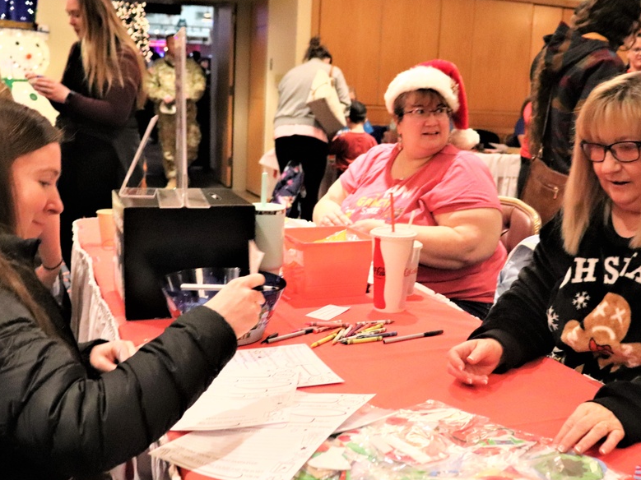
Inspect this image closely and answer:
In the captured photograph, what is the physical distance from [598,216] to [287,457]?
0.85 metres

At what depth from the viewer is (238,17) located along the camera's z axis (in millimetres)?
8255

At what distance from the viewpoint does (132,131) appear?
3.42 m

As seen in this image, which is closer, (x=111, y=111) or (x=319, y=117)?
(x=111, y=111)

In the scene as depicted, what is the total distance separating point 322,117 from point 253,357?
425cm

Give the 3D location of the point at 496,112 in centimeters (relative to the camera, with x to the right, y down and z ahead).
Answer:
(199, -145, 777)

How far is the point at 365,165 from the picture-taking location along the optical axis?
2.41 metres

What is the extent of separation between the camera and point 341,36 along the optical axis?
685cm

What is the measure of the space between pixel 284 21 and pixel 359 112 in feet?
5.75

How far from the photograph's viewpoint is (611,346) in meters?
1.27

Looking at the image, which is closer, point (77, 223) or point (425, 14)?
point (77, 223)

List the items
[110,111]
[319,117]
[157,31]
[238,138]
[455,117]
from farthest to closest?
[157,31]
[238,138]
[319,117]
[110,111]
[455,117]

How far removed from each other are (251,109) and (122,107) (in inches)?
202

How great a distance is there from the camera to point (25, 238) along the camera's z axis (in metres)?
1.12

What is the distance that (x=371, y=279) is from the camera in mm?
1824

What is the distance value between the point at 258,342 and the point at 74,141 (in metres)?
2.23

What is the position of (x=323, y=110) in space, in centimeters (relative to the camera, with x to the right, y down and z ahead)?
(3, -99, 531)

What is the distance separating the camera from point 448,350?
131 centimetres

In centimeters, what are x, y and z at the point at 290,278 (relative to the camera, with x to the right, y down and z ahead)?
(-7, 9, 167)

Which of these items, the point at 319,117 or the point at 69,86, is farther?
the point at 319,117

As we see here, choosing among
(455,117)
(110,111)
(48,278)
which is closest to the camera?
(48,278)

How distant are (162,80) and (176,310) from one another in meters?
7.30

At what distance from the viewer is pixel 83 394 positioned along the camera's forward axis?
856mm
